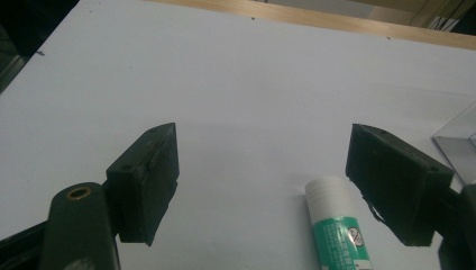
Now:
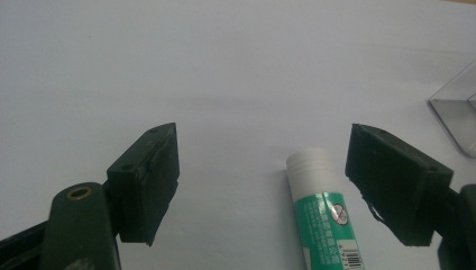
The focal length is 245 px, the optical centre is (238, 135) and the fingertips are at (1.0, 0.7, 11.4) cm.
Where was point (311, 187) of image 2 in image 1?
[329, 211]
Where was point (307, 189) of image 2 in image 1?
[325, 213]
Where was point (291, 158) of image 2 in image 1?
[309, 184]
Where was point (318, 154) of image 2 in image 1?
[334, 182]
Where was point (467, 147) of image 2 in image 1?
[470, 182]
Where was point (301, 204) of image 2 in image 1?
[320, 226]
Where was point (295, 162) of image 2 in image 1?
[313, 188]
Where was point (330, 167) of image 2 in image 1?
[345, 194]
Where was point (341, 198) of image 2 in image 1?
[356, 222]
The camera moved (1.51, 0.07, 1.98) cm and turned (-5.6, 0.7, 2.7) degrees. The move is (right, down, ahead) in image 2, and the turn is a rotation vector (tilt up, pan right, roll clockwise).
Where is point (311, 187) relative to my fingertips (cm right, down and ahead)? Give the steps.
Same point in image 1: (329, 211)
Lens distortion: small
With the camera's turn undone = (329, 211) rotated by (5.6, -0.7, -2.7) degrees = (326, 181)
Shift in x = 326 − 311 = 15 px
Pixels from centre = 326 − 238 = 88 px
Depth = (focal length × move right − pixels from centre × move ahead) ÷ shift = (245 × 1.51 − 88 × 1.98) ÷ 15 = (369.95 − 174.24) ÷ 15 = 195.71 ÷ 15 = 13.0 cm
Right of the camera = (x − centre x) × depth ÷ focal length = (311 − 238) × 13.0 ÷ 245 = 3.9 cm
Down from the camera = (y − centre y) × depth ÷ focal length = (187 − 135) × 13.0 ÷ 245 = 2.8 cm
From the fingertips = (right, down, depth) − fingertips = (3.9, 2.8, 13.0) − (1.0, 0.7, 11.4) = (2.9, 2.1, 1.6) cm
Between the fingers? no
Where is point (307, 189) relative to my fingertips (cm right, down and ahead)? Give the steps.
Same point in image 1: (325, 213)
Lens distortion: small
With the camera's turn undone = (325, 213) rotated by (5.6, -0.7, -2.7) degrees = (322, 183)
Shift in x = 322 − 307 = 15 px
Pixels from centre = 322 − 238 = 84 px
Depth = (focal length × move right − pixels from centre × move ahead) ÷ shift = (245 × 1.51 − 84 × 1.98) ÷ 15 = (369.95 − 166.32) ÷ 15 = 203.63 ÷ 15 = 13.6 cm
Right of the camera = (x − centre x) × depth ÷ focal length = (307 − 238) × 13.6 ÷ 245 = 3.8 cm
Down from the camera = (y − centre y) × depth ÷ focal length = (189 − 135) × 13.6 ÷ 245 = 3.0 cm
From the fingertips = (right, down, depth) − fingertips = (3.8, 3.0, 13.6) − (1.0, 0.7, 11.4) = (2.8, 2.3, 2.2) cm
Between the fingers? no
